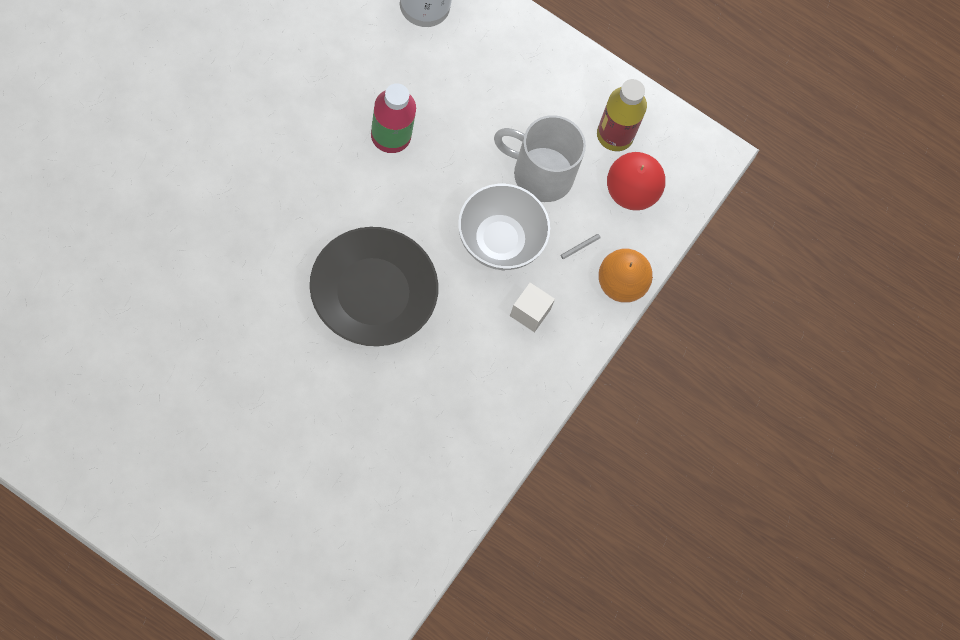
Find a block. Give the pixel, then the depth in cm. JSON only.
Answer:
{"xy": [532, 307], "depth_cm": 229.8}

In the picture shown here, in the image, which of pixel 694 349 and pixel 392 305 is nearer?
pixel 392 305

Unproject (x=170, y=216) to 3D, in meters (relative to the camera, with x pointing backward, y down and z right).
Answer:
(-2.328, -0.130, -0.388)

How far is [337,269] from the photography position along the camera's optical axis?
7.609 ft

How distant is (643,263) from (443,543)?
1.410 feet

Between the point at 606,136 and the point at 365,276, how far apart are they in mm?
368

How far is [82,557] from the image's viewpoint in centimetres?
311.4

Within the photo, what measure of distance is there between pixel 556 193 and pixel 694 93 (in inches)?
49.77

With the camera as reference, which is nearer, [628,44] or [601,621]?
[601,621]

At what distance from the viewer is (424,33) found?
246.3 cm

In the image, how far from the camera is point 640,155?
236.2cm

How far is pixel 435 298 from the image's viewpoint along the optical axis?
230.4cm

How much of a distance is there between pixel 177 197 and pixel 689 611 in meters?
1.313

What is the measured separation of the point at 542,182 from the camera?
7.683ft

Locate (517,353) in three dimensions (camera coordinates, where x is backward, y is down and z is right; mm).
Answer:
(-2315, 42, 47)

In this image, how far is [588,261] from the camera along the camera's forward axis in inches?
93.34

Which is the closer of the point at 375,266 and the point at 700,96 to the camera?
the point at 375,266

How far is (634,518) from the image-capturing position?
10.655ft
